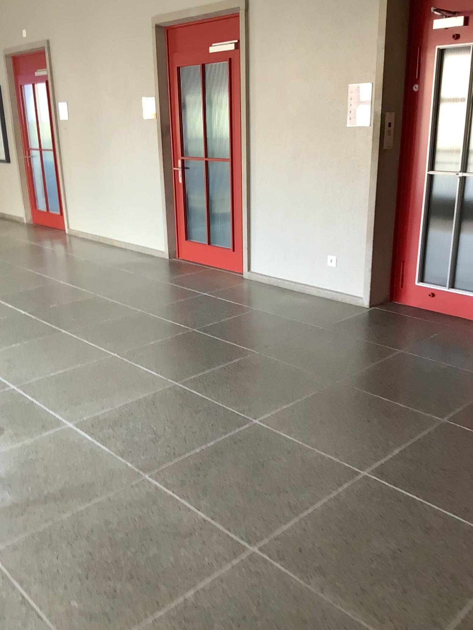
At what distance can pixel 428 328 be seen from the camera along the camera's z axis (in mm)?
4378

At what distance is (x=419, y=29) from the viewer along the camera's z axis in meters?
4.29

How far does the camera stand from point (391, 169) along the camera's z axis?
458 cm

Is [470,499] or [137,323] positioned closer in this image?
[470,499]

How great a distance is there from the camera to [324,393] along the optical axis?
11.1ft

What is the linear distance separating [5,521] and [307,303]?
313 cm

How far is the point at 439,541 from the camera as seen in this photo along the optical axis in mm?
2179

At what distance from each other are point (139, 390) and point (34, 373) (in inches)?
29.8

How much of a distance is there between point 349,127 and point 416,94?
539 mm

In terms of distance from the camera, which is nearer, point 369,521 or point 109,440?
point 369,521

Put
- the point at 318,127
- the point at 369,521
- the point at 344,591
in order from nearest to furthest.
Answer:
the point at 344,591 → the point at 369,521 → the point at 318,127

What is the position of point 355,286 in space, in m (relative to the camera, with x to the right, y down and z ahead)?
(0.99, -0.23, 4.97)

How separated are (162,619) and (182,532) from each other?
0.42m

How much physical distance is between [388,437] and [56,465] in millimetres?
1576

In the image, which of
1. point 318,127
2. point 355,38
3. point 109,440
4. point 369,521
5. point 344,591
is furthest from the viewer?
point 318,127

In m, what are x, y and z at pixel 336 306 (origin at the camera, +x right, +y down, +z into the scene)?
(0.81, -0.07, 4.89)

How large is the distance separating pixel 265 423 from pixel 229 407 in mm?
270

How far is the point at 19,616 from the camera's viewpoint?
6.18 feet

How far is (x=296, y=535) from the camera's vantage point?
2.22m

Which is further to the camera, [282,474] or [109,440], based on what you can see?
[109,440]

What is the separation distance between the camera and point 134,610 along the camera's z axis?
6.19 feet

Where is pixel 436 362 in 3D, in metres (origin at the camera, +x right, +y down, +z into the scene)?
(1.27, 0.30, 3.78)

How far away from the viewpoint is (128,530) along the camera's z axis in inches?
89.5
